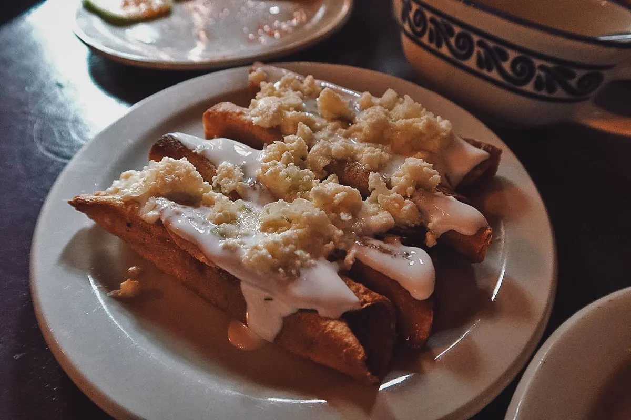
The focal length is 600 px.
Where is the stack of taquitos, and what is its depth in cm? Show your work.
Location: (300, 327)
Edges: (76, 198), (429, 317)
Apparent size = √((429 - 76)² + (317 - 198)²) = 373 px
Physical size ≈ 15.5 cm
Distance from the camera = focal length × physical size / apparent size = 600 × 15.5 / 373 = 24.9 cm
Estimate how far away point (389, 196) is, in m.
0.262
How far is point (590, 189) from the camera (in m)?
0.323
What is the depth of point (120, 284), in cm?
26.1
